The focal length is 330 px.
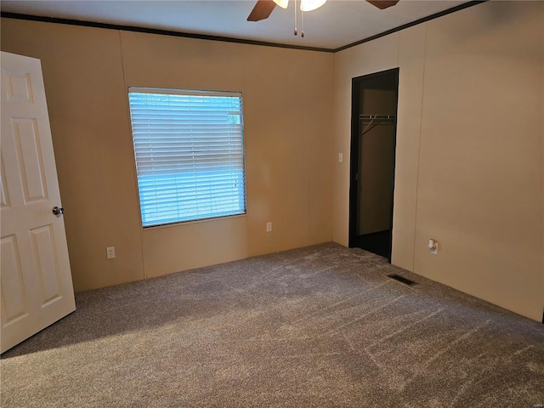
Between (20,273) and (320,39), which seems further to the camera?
(320,39)

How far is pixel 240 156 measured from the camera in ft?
12.9

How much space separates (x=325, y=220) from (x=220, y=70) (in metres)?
2.40

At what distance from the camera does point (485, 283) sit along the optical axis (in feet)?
9.61

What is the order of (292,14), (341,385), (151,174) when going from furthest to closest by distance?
(151,174) → (292,14) → (341,385)

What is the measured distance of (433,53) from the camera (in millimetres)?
3115

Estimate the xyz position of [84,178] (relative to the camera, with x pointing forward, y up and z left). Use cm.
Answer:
(319, 25, 182)

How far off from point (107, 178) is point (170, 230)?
84 centimetres

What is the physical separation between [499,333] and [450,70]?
225cm

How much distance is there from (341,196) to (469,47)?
2239mm

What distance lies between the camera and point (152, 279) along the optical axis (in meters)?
3.59

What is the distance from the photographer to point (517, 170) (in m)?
2.59

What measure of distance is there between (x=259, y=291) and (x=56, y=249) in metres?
1.81

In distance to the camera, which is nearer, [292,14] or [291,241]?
[292,14]

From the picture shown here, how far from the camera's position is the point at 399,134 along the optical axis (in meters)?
3.56

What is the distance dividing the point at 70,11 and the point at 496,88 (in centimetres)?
356

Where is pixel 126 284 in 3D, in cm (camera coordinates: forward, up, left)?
(347, -85, 153)

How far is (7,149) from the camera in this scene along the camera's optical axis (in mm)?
2354

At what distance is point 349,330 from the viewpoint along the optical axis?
2.54 m

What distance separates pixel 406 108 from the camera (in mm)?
3443

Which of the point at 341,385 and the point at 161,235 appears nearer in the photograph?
the point at 341,385

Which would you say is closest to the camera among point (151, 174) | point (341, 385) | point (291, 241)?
point (341, 385)

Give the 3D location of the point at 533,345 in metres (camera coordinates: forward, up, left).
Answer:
(2.29, -0.98, -1.81)
